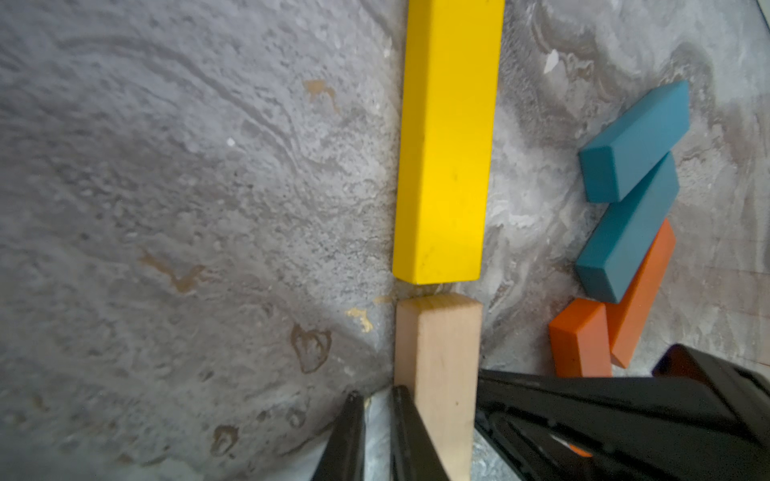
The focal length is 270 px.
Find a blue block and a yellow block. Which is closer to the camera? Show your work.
Blue block: at (619, 157), depth ~ 13.1 cm
Yellow block: at (453, 29), depth ~ 7.9 cm
Comparison: 7.9 < 13.1
Closer to the camera: yellow block
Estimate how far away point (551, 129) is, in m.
0.13
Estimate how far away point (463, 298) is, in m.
0.10
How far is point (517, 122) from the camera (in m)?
0.12
